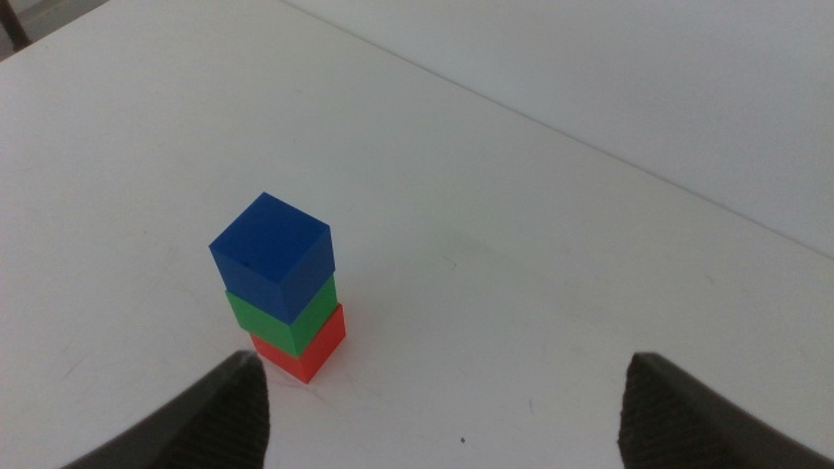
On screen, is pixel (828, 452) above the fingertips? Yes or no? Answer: No
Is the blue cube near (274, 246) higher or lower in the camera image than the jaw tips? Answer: Higher
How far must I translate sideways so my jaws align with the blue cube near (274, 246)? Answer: Left by 3.6 inches
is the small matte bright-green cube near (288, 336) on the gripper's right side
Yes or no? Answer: No
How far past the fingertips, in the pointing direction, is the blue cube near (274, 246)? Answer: 8.9 inches
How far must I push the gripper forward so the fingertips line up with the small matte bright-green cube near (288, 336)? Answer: 9.5 inches
